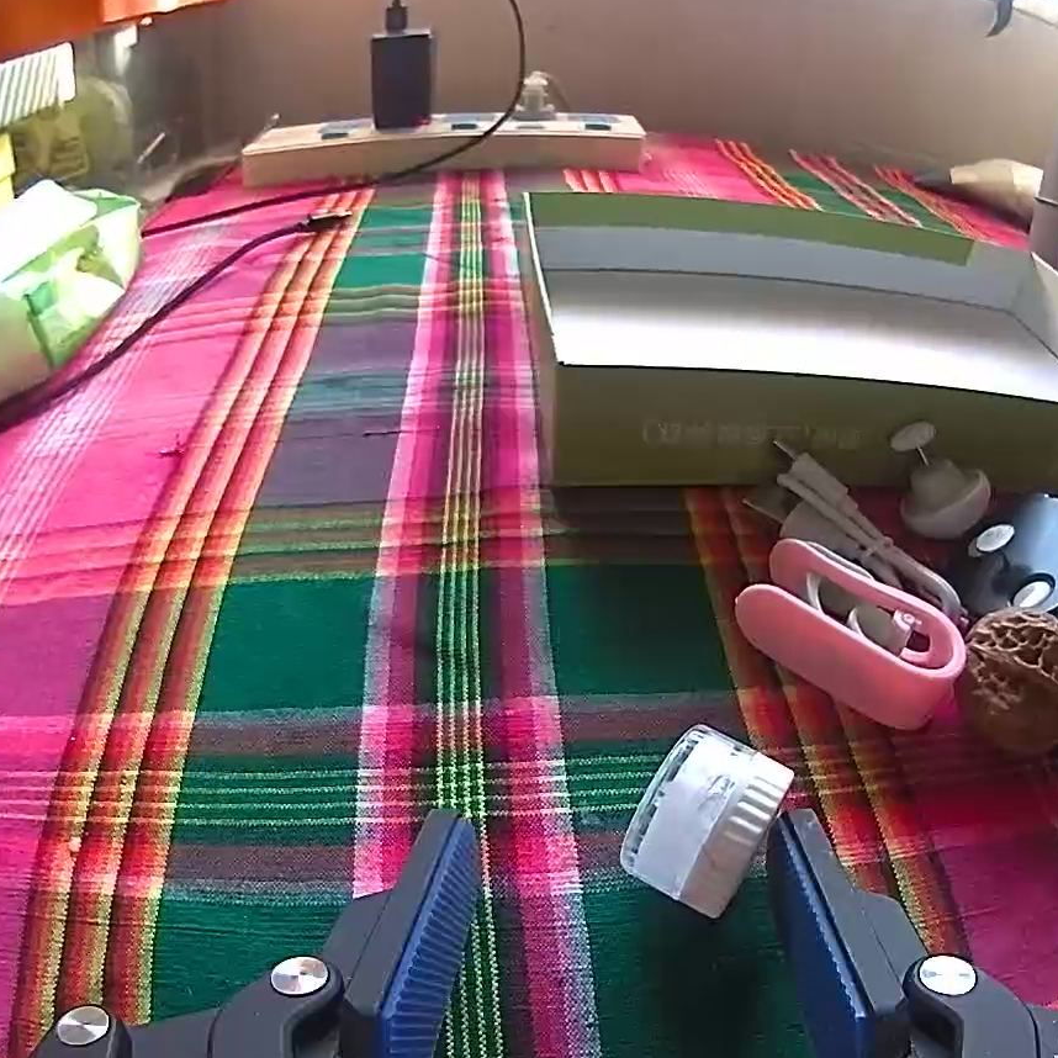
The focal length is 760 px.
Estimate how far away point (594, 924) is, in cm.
12.0
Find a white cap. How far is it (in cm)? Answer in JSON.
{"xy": [707, 823], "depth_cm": 10.6}
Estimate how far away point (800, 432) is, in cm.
18.3
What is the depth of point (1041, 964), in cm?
11.7
